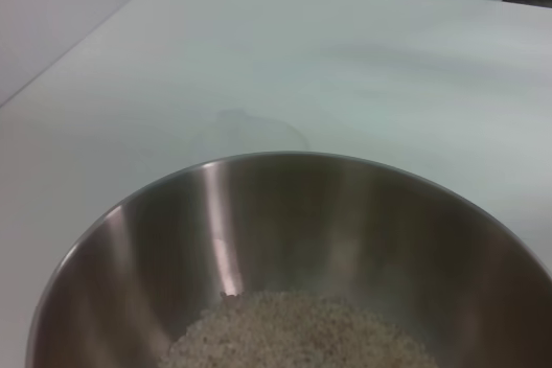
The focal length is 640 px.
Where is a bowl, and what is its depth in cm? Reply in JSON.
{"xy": [233, 220], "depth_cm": 35.6}
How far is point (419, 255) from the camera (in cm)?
34.2
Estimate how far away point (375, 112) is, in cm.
53.8
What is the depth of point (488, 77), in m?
0.581
